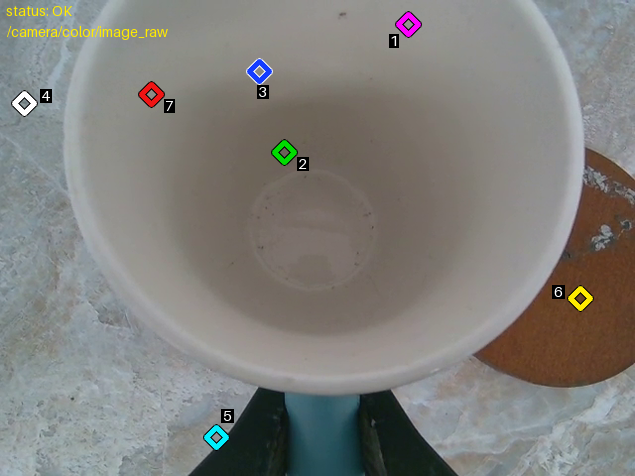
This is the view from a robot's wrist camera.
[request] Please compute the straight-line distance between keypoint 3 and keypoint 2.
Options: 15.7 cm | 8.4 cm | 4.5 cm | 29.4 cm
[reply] 4.5 cm
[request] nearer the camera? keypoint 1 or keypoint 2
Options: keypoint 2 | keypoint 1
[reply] keypoint 1
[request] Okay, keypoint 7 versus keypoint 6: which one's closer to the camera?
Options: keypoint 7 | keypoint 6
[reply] keypoint 7
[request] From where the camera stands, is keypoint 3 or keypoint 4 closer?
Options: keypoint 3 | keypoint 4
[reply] keypoint 3
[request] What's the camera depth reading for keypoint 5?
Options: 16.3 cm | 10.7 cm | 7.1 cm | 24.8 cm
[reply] 16.3 cm
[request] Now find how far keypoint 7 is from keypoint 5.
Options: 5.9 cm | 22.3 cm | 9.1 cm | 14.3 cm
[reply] 14.3 cm
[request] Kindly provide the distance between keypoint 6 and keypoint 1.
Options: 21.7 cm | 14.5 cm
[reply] 14.5 cm
